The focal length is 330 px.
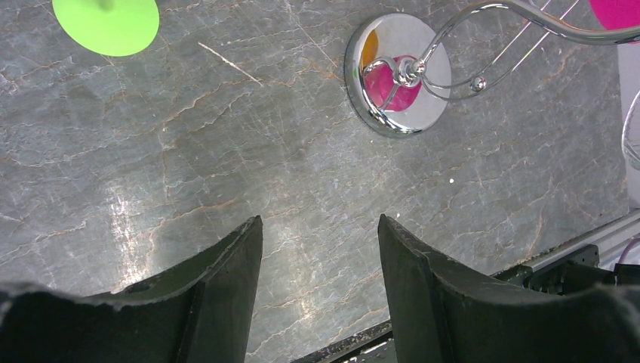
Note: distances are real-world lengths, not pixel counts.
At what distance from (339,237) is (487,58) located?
337 millimetres

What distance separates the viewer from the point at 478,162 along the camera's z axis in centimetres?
46.0

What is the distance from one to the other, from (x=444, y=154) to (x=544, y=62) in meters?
0.267

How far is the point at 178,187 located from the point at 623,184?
2.592ft

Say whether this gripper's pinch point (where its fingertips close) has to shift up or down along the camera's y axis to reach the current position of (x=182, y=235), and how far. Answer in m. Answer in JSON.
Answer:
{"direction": "down", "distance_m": 0.030}

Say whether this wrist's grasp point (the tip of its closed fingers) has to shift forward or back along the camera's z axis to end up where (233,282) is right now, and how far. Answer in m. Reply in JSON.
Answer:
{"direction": "back", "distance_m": 0.050}

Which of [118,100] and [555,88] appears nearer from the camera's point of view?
[118,100]

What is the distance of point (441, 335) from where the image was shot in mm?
72

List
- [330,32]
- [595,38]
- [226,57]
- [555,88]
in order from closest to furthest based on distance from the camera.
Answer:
[595,38] → [226,57] → [330,32] → [555,88]

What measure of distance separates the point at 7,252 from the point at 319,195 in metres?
0.263

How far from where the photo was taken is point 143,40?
282 mm

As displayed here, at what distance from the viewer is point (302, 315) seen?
0.351 meters

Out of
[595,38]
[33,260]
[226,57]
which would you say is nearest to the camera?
[595,38]

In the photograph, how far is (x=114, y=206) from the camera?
27.6 centimetres

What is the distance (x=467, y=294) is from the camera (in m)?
0.066

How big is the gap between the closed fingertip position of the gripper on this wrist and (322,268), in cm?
22.4

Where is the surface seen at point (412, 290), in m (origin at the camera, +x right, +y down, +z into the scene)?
(0.025, 0.031, 0.095)

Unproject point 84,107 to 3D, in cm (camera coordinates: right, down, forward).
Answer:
(-19.8, -6.2, 26.6)

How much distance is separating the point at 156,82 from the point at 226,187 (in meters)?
0.111

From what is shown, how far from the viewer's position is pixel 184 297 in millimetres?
66

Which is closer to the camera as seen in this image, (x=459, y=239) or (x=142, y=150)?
(x=142, y=150)

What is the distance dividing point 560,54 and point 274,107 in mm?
508

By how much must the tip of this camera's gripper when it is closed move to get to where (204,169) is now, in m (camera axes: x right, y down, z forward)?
(-0.111, -0.031, 0.157)

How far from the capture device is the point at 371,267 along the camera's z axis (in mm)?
387

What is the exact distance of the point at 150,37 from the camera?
0.933 ft

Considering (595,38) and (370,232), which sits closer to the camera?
(595,38)

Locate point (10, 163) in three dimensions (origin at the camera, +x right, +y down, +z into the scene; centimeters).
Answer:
(-24.0, -1.5, 24.7)
